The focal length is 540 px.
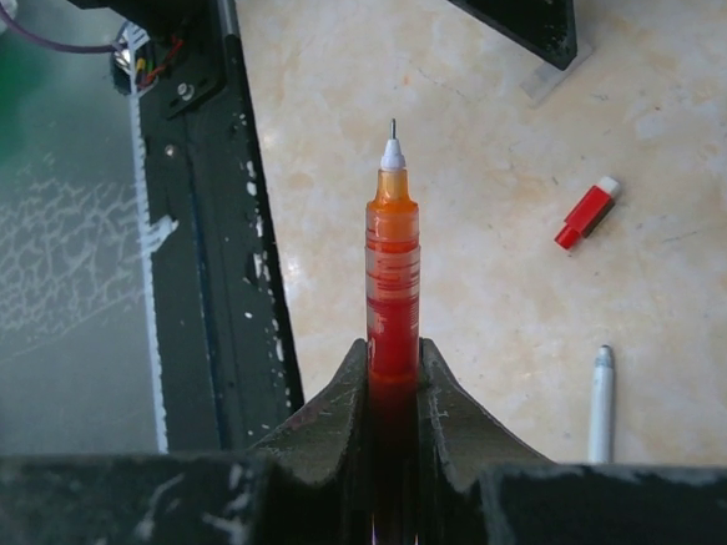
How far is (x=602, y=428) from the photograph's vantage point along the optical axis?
243 millimetres

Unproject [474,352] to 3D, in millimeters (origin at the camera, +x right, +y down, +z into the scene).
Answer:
(61, 44, 290)

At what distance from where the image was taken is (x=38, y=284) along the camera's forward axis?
542 millimetres

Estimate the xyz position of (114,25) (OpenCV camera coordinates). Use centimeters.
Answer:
(-24.4, -24.4, 55.5)

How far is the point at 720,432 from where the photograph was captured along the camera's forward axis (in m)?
0.219

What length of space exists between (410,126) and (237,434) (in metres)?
0.234

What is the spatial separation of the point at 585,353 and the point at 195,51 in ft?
1.294

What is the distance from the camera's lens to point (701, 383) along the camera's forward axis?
226 mm

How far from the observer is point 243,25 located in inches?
17.82

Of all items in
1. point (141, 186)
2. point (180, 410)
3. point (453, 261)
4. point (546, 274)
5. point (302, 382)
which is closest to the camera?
point (546, 274)

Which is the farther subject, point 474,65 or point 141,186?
point 141,186

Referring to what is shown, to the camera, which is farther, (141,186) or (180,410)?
(141,186)

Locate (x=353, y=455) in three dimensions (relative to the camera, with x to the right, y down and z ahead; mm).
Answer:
(-1, 25, 74)

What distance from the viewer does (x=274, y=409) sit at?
36.0 cm

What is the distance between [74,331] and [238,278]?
19.5 centimetres

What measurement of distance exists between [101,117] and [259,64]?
0.197m

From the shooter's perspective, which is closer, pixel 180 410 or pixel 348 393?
pixel 348 393

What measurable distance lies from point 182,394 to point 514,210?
271 mm

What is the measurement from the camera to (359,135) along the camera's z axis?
363 millimetres

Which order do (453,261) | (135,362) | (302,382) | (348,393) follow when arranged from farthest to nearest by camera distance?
(135,362) > (302,382) > (453,261) > (348,393)

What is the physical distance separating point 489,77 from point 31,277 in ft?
1.565

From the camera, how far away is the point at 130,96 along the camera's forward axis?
515 millimetres

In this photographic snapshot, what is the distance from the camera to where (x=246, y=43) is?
0.447 m
